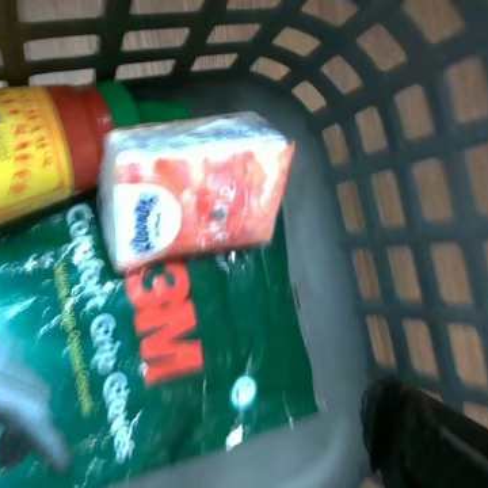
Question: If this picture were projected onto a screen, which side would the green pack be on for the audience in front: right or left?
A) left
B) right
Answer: A

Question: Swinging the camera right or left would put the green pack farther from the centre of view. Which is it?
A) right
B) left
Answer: A

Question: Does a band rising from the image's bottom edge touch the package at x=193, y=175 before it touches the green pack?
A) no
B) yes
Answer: A

